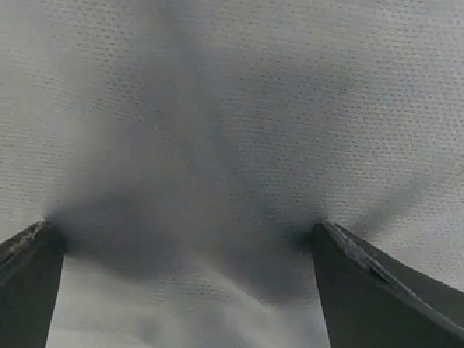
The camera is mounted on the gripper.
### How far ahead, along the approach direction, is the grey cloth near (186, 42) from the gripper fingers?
The grey cloth near (186, 42): 18 mm.

